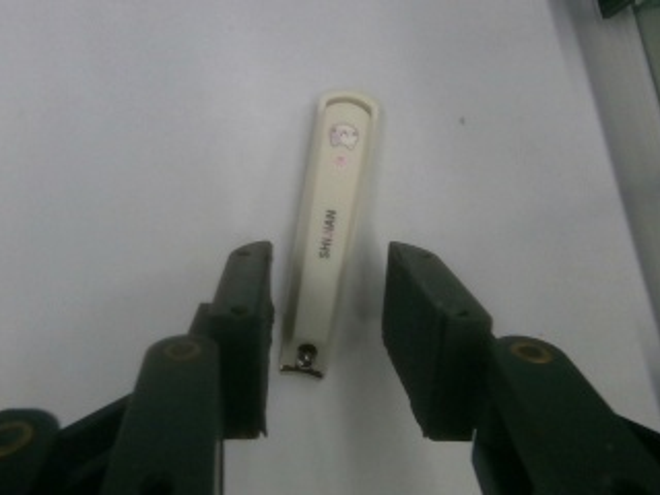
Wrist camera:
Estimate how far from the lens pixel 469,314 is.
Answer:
approx. 72 millimetres
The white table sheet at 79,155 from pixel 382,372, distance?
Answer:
approx. 97 millimetres
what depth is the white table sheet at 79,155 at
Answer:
approx. 113 millimetres
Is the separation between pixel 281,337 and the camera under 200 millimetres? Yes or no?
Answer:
yes
